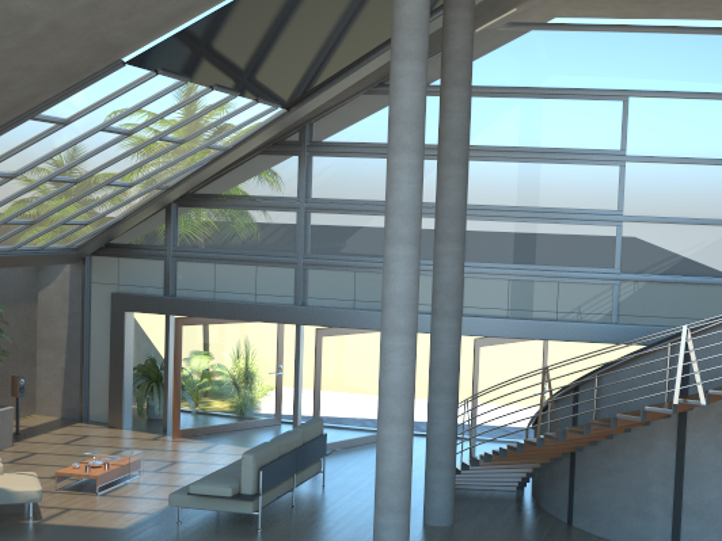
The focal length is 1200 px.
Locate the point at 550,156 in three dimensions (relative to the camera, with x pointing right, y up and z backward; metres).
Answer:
(2.84, 1.71, -17.98)

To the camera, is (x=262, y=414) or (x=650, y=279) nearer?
(x=650, y=279)

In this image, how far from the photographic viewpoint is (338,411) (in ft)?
62.8

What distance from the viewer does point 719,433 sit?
12902mm

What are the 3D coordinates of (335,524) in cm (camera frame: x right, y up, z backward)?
(-30, -307, -1457)

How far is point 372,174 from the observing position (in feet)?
61.8

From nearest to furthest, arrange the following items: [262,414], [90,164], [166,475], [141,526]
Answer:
[141,526], [90,164], [166,475], [262,414]

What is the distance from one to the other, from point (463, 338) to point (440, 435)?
76.8 ft

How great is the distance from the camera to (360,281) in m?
19.0

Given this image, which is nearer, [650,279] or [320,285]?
[650,279]

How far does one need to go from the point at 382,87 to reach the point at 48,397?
8.20 metres

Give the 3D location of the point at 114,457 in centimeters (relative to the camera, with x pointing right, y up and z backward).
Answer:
(-338, -259, -1692)

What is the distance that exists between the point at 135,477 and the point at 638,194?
8319mm

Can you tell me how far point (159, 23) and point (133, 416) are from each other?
10.8m

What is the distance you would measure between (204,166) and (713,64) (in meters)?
7.80

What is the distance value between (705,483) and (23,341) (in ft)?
41.5

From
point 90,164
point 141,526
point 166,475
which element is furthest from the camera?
point 166,475

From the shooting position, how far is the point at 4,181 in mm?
15031

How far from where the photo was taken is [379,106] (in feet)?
61.5

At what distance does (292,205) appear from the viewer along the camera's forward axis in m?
19.3

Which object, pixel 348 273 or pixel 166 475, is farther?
pixel 348 273

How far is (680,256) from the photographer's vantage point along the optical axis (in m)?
17.7

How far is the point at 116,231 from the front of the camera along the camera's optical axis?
65.9 ft
